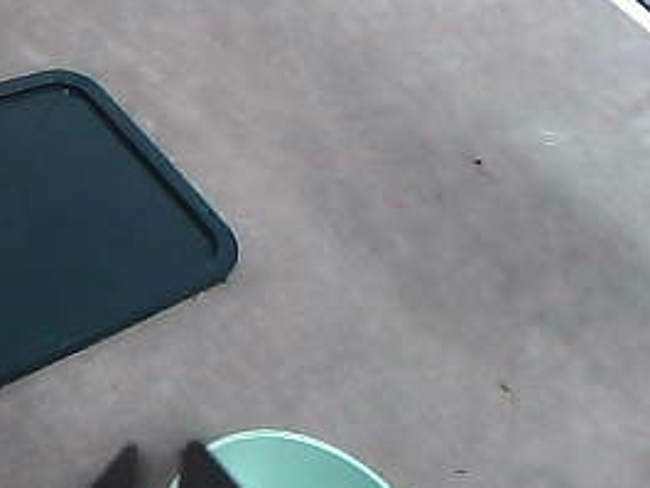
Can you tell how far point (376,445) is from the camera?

Approximately 0.553 m.

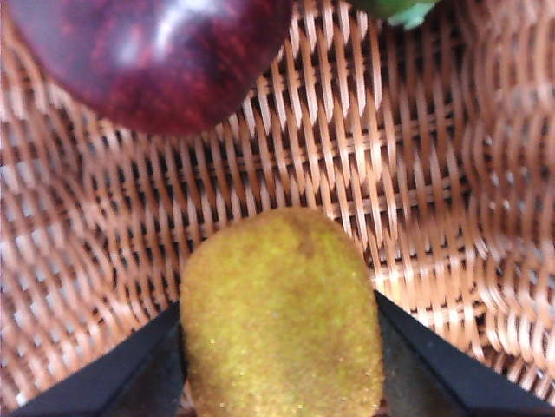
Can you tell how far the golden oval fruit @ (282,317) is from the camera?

Approximately 0.085 m.

